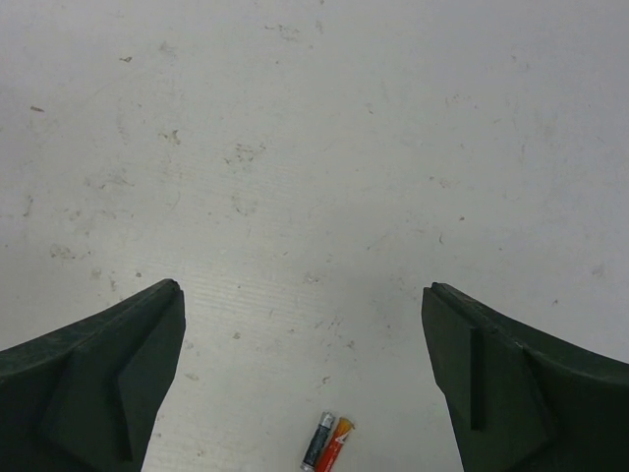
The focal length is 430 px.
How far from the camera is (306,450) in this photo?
0.316 m

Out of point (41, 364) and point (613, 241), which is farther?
point (613, 241)

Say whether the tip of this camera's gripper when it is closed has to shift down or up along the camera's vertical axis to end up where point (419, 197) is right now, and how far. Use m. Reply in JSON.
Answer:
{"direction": "up", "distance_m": 0.053}

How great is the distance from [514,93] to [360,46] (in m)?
0.164

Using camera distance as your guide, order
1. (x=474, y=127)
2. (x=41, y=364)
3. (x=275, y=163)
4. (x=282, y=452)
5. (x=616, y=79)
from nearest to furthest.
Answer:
(x=41, y=364) → (x=282, y=452) → (x=275, y=163) → (x=474, y=127) → (x=616, y=79)

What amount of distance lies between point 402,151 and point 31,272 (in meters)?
0.332

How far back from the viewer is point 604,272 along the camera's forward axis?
1.247ft

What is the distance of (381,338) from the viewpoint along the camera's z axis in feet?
1.134

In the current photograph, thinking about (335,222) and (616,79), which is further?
(616,79)

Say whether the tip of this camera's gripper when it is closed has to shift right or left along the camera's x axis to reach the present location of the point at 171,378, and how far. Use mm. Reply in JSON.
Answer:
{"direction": "left", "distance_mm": 41}

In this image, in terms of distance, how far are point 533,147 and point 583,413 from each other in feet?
1.334

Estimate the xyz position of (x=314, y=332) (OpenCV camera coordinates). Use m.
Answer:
(0.000, 0.077, 0.342)

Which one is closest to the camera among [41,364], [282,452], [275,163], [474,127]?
[41,364]

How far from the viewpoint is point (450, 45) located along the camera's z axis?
0.442 meters

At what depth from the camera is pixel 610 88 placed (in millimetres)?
445

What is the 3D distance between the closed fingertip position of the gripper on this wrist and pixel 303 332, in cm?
20.1

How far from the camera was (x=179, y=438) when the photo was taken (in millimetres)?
311

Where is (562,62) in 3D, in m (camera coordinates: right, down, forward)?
(0.263, -0.184, 0.450)

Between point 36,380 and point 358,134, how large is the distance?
14.31 inches

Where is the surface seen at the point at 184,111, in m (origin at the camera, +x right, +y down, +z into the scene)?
(-0.120, -0.115, 0.391)

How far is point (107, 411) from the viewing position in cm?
9.2

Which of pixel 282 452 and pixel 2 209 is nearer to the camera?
pixel 282 452

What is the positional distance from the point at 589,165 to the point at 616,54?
0.150 metres

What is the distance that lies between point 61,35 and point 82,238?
0.209 meters

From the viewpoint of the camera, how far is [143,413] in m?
0.112

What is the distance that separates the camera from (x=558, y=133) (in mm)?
421

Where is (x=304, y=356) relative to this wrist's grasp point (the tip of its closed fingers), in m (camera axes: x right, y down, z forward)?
(-0.004, 0.077, 0.187)
